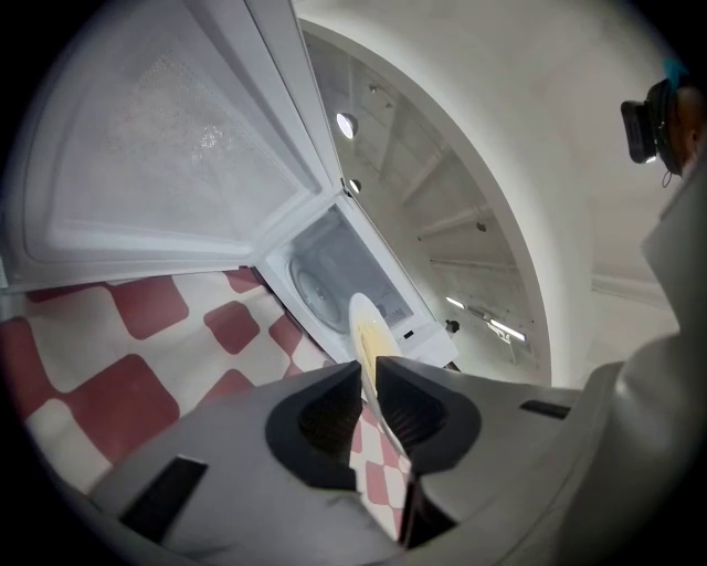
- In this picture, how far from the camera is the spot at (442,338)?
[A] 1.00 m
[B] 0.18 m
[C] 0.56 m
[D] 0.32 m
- D
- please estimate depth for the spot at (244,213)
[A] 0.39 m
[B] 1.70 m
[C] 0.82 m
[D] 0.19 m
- D
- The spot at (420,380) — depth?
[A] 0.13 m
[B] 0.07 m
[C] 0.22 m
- B
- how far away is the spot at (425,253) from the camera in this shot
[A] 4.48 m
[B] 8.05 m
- A
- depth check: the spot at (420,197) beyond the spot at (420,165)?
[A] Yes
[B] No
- A
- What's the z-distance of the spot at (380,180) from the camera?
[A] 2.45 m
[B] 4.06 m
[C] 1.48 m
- B
